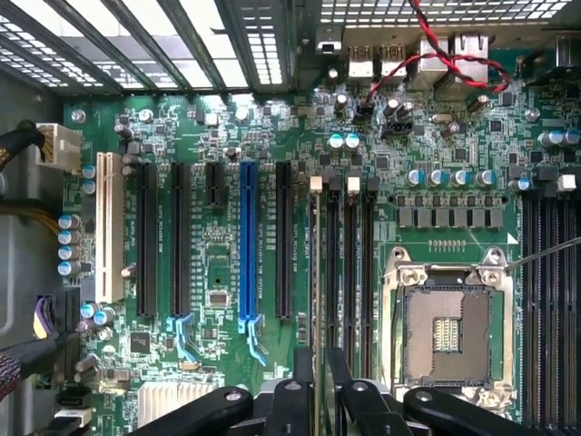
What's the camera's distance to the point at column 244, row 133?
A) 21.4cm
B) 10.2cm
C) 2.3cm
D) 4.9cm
A) 21.4cm

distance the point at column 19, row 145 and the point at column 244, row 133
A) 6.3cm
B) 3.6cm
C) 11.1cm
C) 11.1cm

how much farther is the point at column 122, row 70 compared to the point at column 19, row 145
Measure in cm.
2.9cm

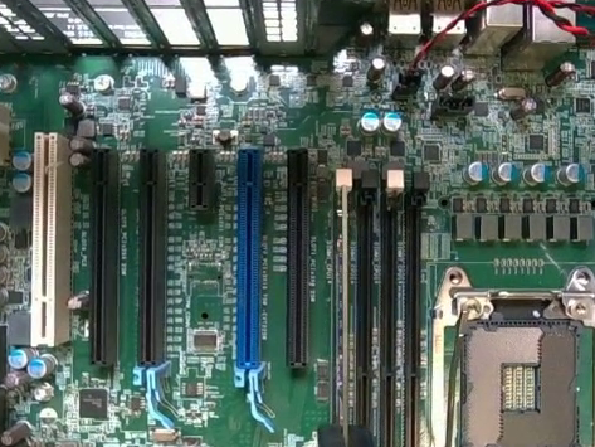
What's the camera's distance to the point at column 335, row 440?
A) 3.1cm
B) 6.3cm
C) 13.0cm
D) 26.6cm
C) 13.0cm

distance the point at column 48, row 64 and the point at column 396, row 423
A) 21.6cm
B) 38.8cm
A) 21.6cm

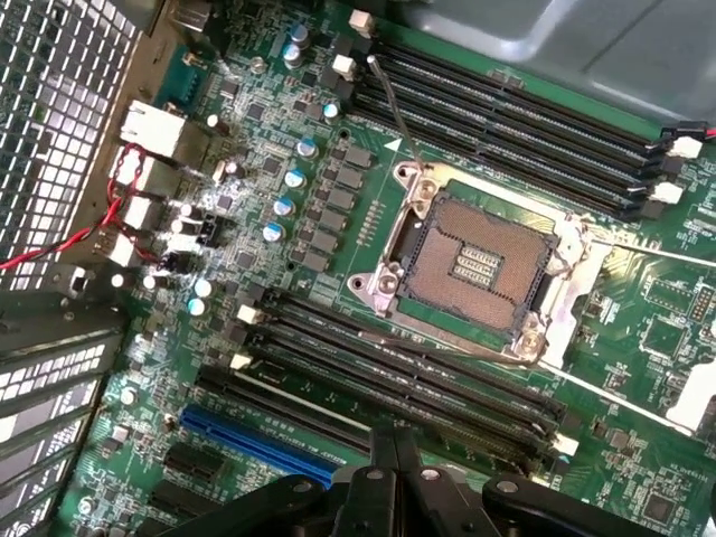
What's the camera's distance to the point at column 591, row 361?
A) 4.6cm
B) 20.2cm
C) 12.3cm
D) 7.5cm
B) 20.2cm

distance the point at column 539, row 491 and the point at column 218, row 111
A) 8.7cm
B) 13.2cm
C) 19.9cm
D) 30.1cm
C) 19.9cm

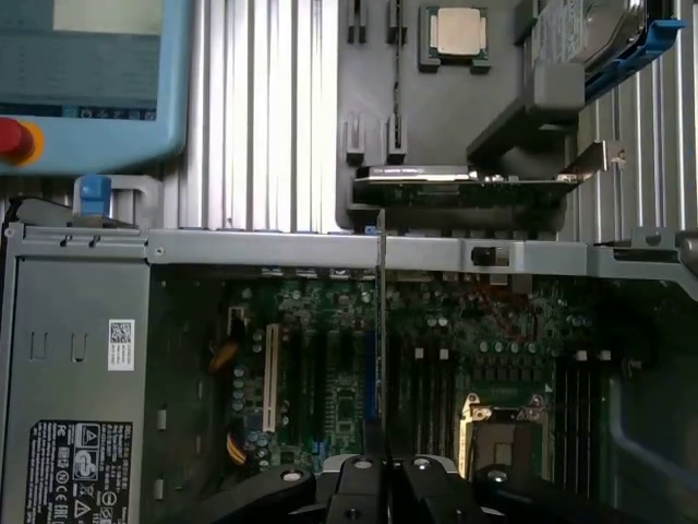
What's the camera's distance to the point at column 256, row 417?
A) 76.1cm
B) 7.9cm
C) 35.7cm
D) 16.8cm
C) 35.7cm

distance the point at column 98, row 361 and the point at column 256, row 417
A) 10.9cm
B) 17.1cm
B) 17.1cm

